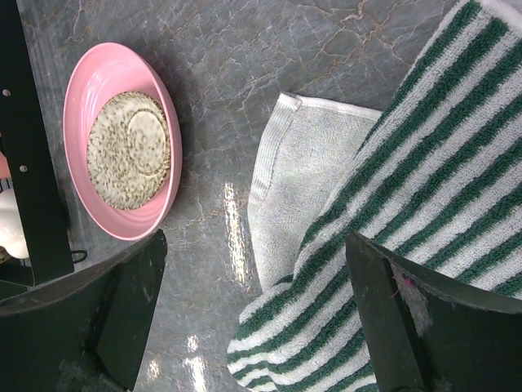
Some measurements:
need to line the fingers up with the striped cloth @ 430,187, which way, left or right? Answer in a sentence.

The striped cloth @ 430,187 lies to the gripper's right.

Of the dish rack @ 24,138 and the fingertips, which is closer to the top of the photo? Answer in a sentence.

The dish rack @ 24,138 is nearer the top of the photo than the fingertips.

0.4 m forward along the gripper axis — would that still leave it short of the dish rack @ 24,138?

nope

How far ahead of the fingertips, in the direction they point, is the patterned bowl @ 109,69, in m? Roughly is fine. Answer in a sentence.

In the gripper's forward direction, the gap from the tips to the patterned bowl @ 109,69 measures 0.24 m.

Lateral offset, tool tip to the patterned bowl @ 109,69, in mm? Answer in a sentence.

The off-center distance of the patterned bowl @ 109,69 from the gripper centerline is 154 mm to the left.

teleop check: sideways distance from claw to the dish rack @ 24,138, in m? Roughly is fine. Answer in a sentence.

Laterally, the dish rack @ 24,138 lies away from the gripper tips by 0.30 m to the left.

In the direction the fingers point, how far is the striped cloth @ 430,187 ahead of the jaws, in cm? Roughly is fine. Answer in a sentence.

To be level with the striped cloth @ 430,187, the gripper must still advance 4 cm.

